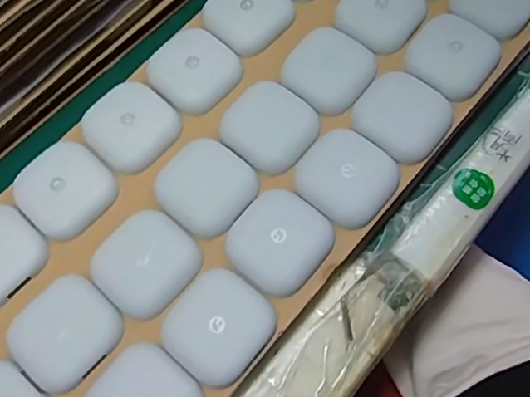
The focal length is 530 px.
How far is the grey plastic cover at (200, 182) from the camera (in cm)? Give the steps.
Edge pixels: (234, 153), (175, 220)
True span ≈ 6.4 cm
Apparent span = sqrt((234 - 175)^2 + (220 - 153)^2) = 89 px
Distance = focal length * true span / apparent span = 530 * 6.4 / 89 = 38.1 cm
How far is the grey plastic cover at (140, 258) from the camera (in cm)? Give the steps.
Edge pixels: (109, 299), (181, 228)
True span ≈ 6.9 cm
Apparent span = sqrt((181 - 109)^2 + (299 - 228)^2) = 101 px
Distance = focal length * true span / apparent span = 530 * 6.9 / 101 = 36.2 cm
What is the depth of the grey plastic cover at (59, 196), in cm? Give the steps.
Edge pixels: (96, 157), (31, 222)
True span ≈ 6.6 cm
Apparent span = sqrt((96 - 31)^2 + (222 - 157)^2) = 92 px
Distance = focal length * true span / apparent span = 530 * 6.6 / 92 = 38.0 cm
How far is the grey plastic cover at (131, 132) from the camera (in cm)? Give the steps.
Edge pixels: (99, 156), (160, 96)
True span ≈ 6.4 cm
Apparent span = sqrt((160 - 99)^2 + (156 - 96)^2) = 86 px
Distance = focal length * true span / apparent span = 530 * 6.4 / 86 = 39.4 cm
